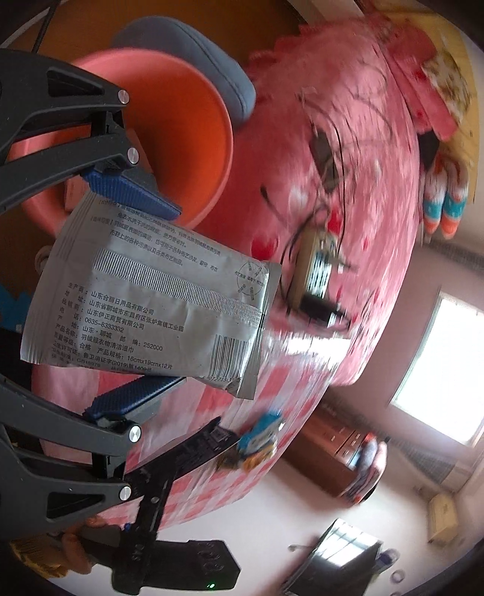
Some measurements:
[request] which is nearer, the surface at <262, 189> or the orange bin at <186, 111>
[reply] orange bin at <186, 111>
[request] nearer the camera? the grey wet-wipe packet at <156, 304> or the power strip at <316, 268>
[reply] grey wet-wipe packet
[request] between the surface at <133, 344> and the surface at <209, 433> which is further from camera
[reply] surface at <209, 433>
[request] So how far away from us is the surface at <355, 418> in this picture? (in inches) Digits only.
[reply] 82.0
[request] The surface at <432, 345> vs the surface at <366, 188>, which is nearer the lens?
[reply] surface at <366, 188>
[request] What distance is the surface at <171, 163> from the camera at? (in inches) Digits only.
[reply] 10.0
